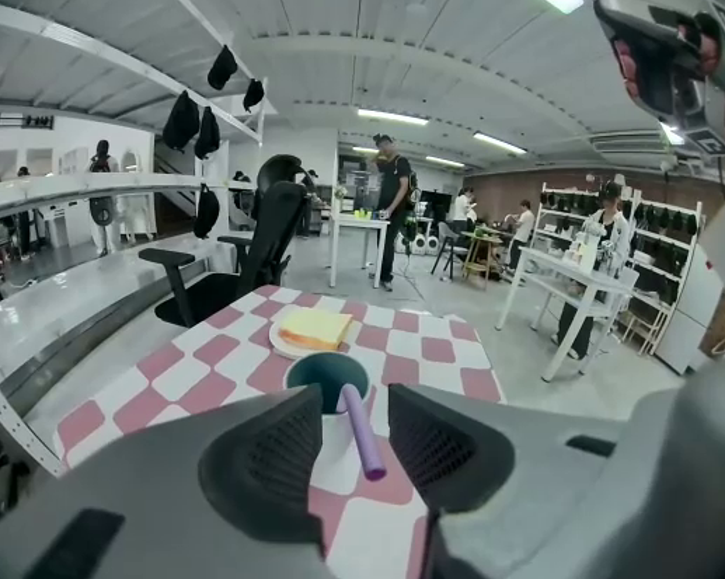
Find the depth of the tablecloth at (439, 351). Report lengths in inches. 17 inches.
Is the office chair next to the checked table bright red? No, the office chair is black.
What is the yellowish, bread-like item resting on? A white plate.
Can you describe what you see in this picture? I see my gripper over a pink-and-white checked table with a cup, a purple stick and a plate of bread-like food, in a large workshop-like room where several people are standing or working.
